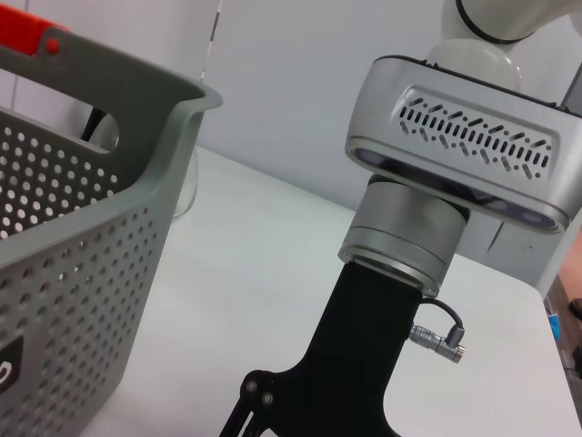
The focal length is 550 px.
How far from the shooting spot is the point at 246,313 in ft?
1.556

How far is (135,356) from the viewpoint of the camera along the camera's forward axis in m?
0.380

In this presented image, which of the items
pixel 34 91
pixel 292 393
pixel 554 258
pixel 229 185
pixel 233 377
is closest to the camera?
pixel 292 393

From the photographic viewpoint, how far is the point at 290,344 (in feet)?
1.486

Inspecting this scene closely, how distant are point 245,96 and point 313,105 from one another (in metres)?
0.108

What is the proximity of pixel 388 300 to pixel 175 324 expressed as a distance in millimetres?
217

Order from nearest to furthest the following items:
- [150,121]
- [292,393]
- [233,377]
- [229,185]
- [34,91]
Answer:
[292,393]
[150,121]
[233,377]
[34,91]
[229,185]

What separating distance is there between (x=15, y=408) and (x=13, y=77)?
0.406m

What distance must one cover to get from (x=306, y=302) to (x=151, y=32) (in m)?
0.434

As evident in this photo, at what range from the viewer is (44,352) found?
8.60 inches

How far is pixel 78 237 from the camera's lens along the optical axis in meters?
0.208

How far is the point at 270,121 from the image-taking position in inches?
34.23

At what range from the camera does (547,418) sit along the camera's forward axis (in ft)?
1.566

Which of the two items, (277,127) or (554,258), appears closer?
(277,127)

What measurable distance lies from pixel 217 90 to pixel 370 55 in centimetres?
24.2

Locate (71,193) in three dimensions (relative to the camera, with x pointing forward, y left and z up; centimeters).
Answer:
(36.2, 13.8, 1.8)

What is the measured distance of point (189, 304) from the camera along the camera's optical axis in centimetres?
46.0

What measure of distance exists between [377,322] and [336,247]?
41.9cm

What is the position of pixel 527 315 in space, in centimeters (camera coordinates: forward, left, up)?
(67.6, -29.3, -11.3)

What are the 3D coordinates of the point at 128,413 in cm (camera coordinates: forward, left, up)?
(33.0, 9.2, -11.3)

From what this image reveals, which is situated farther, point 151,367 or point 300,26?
point 300,26

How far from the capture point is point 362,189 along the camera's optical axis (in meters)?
0.867

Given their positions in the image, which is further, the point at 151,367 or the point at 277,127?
the point at 277,127
